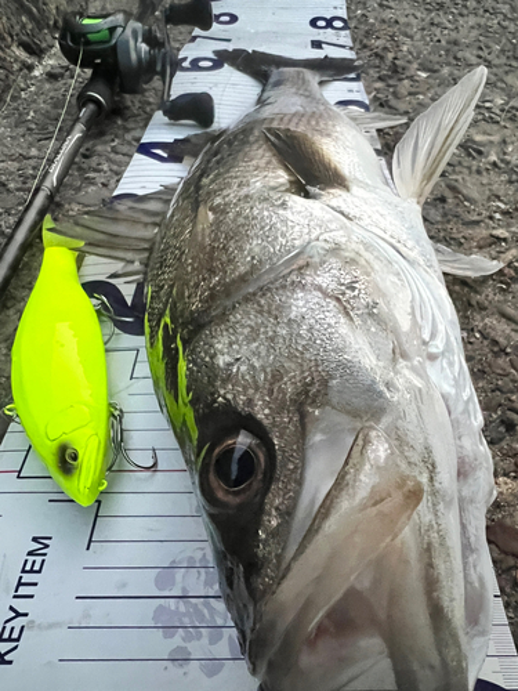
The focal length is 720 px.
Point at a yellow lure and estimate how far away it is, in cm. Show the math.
Position in the image: (64, 376)
Edges: (47, 216), (80, 503)
Size in the image = sqrt((80 - 47)^2 + (503 - 216)^2) = 289 px
Real size ≈ 10.5 cm
Distance = focal length * real size / size in the image = 720 * 10.5 / 289 = 26.2 cm
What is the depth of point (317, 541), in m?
0.175
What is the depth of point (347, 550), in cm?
17.3
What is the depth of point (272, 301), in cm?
20.3
